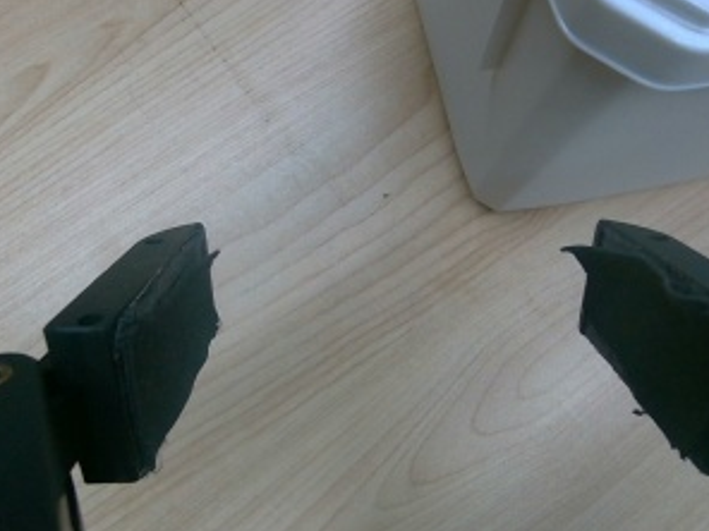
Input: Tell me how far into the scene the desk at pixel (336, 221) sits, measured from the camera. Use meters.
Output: 0.211
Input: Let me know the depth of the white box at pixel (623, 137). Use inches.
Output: 5.5
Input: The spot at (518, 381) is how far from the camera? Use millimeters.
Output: 200
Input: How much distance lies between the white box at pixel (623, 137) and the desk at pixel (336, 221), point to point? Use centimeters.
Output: 10.9
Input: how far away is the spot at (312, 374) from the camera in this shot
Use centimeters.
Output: 19.9
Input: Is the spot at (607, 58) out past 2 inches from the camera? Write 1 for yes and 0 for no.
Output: 1
